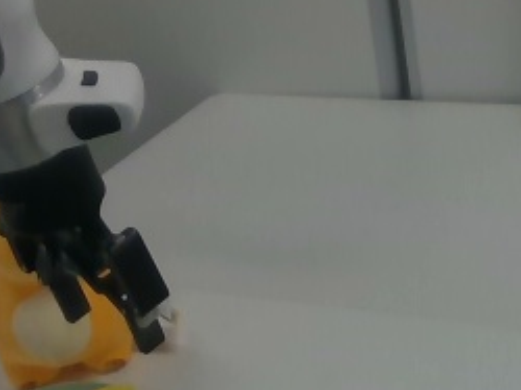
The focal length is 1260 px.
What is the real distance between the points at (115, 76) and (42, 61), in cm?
5.0
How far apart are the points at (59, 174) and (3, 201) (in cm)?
4.6
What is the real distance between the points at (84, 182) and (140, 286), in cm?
8.7
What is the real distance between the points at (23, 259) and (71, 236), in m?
0.097
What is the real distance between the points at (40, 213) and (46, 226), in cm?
1.0
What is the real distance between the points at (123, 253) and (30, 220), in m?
0.067
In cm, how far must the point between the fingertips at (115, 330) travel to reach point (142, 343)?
5.2
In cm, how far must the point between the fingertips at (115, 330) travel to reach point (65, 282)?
5.5
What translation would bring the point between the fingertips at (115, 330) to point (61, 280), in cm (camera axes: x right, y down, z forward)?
-4.3, -3.9, 0.3
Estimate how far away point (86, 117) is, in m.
0.827
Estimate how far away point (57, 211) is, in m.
0.864
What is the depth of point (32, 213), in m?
0.862
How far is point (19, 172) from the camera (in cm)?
86.6
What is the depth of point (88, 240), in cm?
88.4
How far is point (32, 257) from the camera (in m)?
0.979
